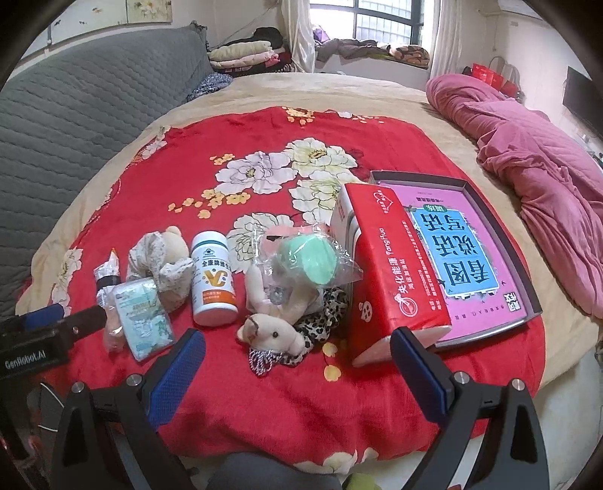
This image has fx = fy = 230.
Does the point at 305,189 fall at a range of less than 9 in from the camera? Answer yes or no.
No
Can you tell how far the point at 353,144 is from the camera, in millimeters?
482 mm
